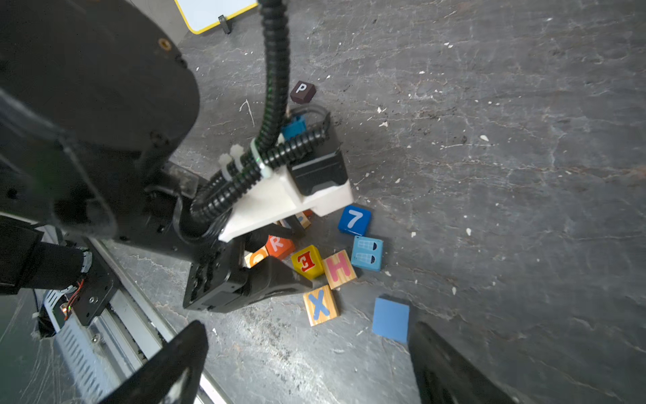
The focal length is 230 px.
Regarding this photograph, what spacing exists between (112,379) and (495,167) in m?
0.516

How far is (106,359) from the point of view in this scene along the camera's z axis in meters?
0.305

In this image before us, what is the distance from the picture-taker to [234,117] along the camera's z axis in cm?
40.7

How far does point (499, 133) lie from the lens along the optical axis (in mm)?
250

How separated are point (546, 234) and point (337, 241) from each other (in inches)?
7.64

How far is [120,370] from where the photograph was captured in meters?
0.292

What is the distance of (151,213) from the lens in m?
0.131

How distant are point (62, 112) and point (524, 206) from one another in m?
0.317

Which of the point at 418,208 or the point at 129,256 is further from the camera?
the point at 129,256

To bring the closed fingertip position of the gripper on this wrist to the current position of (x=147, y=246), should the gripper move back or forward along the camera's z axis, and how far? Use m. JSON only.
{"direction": "forward", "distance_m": 0.045}

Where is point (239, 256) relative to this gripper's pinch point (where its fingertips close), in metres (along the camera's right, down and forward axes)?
(-0.047, -0.018, 0.051)

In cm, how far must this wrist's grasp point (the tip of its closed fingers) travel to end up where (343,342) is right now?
15.6

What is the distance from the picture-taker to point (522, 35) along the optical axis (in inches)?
11.13

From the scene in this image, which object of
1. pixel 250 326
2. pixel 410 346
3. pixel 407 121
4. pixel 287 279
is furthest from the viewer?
pixel 407 121

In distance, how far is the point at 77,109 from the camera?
0.216 ft

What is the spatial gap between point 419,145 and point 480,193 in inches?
3.23

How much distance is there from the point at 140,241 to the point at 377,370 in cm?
21.7

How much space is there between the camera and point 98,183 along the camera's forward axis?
8.4 cm

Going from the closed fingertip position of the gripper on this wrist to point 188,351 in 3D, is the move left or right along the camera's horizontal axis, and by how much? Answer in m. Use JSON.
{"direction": "left", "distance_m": 0.045}

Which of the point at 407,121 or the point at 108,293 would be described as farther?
the point at 108,293

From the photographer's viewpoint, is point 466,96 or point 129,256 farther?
point 129,256

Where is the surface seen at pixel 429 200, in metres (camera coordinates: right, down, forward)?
(0.130, -0.001, 0.248)

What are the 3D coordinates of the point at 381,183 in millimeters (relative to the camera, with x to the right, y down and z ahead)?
(84, -21, 273)

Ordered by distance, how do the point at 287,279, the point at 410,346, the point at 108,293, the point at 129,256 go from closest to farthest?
the point at 410,346
the point at 287,279
the point at 108,293
the point at 129,256

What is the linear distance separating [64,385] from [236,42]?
2.031 feet

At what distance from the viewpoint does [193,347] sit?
0.084 metres

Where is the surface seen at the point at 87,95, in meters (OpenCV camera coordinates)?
(-0.068, -0.030, 0.068)
